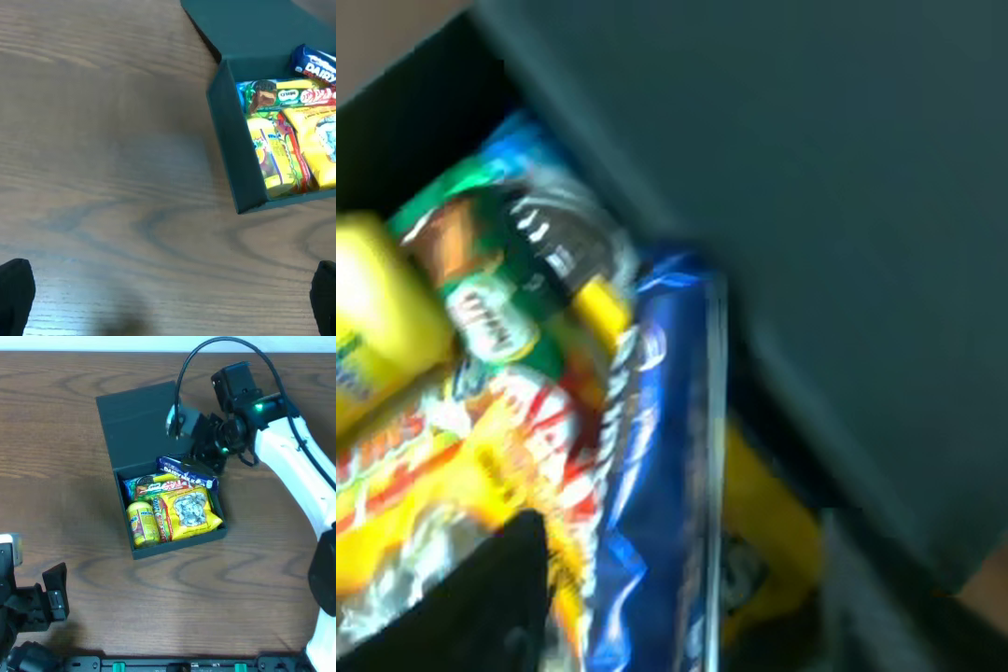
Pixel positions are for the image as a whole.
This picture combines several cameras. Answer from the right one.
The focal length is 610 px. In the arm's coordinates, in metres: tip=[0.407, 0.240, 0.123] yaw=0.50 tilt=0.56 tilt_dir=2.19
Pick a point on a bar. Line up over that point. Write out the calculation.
Bar: at (667, 467)
Spot straight below the gripper: (690, 515)
Error right in the picture ≈ -0.006 m
Error up in the picture ≈ 0.010 m
Picture right, in the arm's axes = (cos(yaw), sin(yaw)) = (cos(0.50), sin(0.50)) = (0.878, 0.479)
Picture up, in the arm's axes = (-sin(yaw), cos(yaw)) = (-0.479, 0.878)
Move = error right · picture right + error up · picture up = -0.006 · (0.878, 0.479) + 0.010 · (-0.479, 0.878) = (-0.010, 0.006) m
Goal = tip + move = (0.407, 0.240) + (-0.010, 0.006) = (0.397, 0.246) m
Distance to move = √((-0.010)² + 0.006²) = 0.012 m
Already lined up (within 0.02 m)? 0.012 < 0.02, so yes
